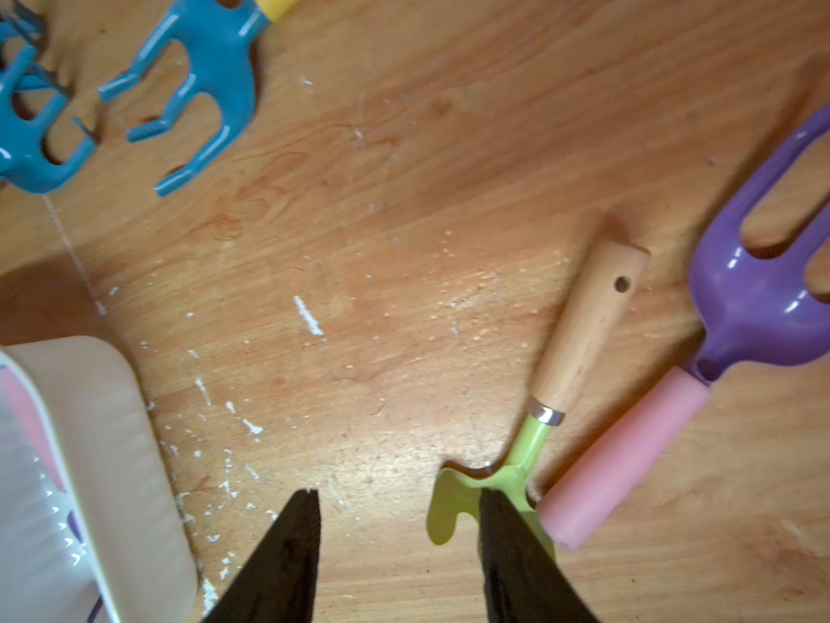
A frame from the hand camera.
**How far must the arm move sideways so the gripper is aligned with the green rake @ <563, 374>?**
right by 7.4 centimeters

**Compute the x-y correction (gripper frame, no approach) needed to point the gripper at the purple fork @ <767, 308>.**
right by 16.1 centimeters, up by 1.8 centimeters

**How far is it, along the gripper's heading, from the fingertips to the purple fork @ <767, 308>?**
8.3 centimeters

